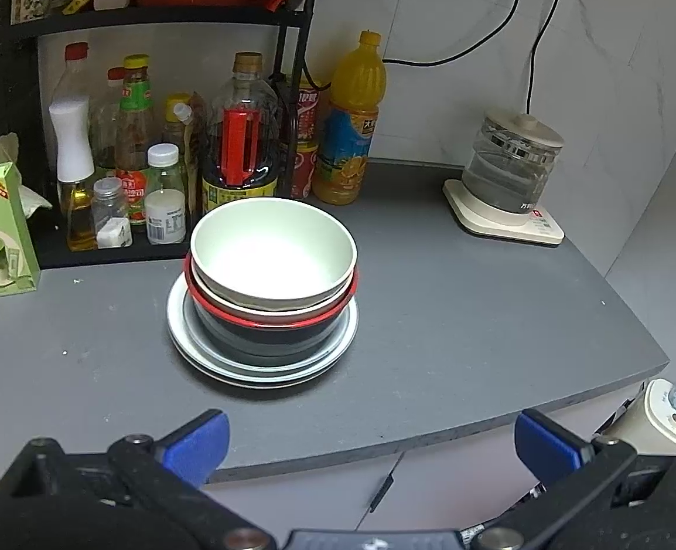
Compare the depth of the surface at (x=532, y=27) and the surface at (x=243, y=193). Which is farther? surface at (x=532, y=27)
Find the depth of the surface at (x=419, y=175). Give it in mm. 848
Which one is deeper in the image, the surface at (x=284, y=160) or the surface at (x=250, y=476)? surface at (x=284, y=160)
